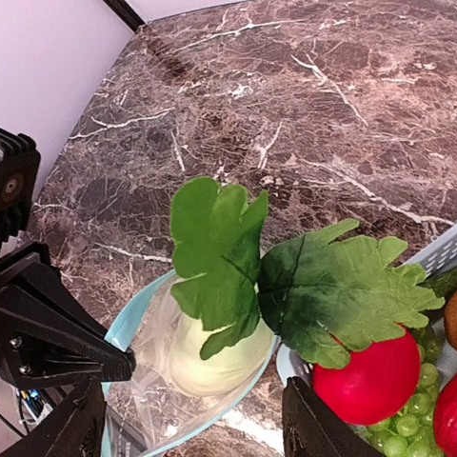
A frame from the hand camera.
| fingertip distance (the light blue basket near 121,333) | 71 millimetres |
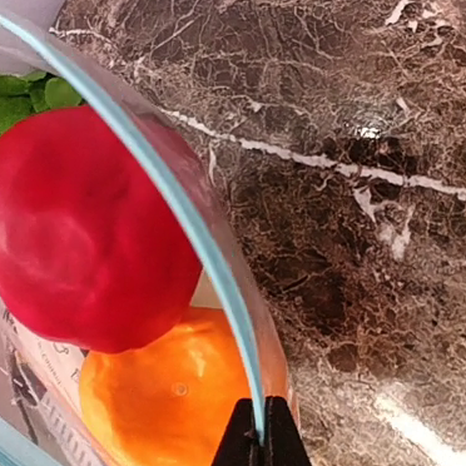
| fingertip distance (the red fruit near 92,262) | 54 millimetres |
